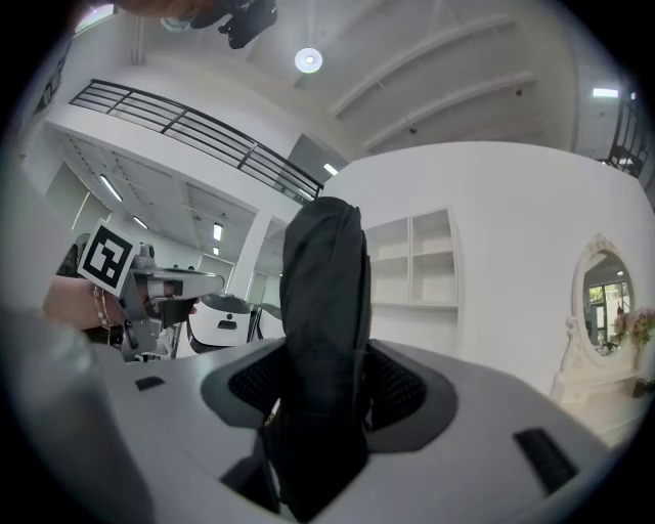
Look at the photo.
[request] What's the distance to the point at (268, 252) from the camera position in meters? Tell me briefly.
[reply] About 4.18 meters.
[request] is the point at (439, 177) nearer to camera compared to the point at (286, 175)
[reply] Yes
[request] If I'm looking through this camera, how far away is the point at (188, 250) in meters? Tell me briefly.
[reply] 4.44 meters or so.
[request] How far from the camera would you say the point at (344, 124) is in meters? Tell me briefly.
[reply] 3.82 meters.
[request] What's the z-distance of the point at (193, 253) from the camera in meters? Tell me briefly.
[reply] Roughly 4.57 meters from the viewpoint.
